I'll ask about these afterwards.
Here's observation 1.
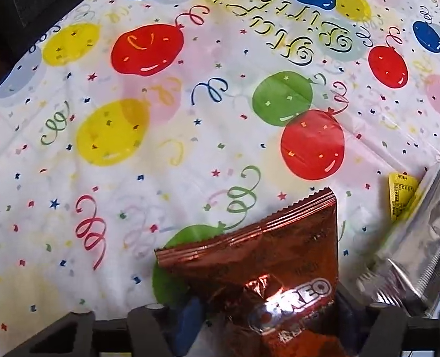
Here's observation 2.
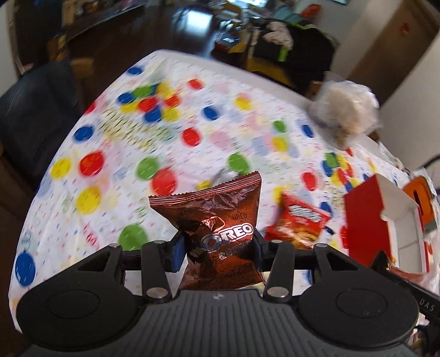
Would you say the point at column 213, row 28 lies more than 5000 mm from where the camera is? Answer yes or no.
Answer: no
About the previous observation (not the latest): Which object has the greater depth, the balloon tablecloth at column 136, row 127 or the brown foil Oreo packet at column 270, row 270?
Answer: It would be the balloon tablecloth.
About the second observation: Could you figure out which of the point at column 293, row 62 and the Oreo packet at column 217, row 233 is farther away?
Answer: Probably the point at column 293, row 62.
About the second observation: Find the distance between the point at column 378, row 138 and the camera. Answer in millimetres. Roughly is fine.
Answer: About 769 mm.
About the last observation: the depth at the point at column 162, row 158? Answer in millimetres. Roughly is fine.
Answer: It's 337 mm away.
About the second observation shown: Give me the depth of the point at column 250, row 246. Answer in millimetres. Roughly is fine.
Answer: Close to 123 mm.
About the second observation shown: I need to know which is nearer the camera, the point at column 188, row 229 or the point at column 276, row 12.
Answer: Pretty sure it's the point at column 188, row 229.
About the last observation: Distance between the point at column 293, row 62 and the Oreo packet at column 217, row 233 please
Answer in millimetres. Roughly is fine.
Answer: I get 2044 mm.
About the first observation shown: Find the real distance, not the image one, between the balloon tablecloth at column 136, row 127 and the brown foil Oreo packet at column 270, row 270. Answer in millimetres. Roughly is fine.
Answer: approx 114 mm
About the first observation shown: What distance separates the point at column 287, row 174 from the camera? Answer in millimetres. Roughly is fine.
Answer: Its depth is about 194 mm.
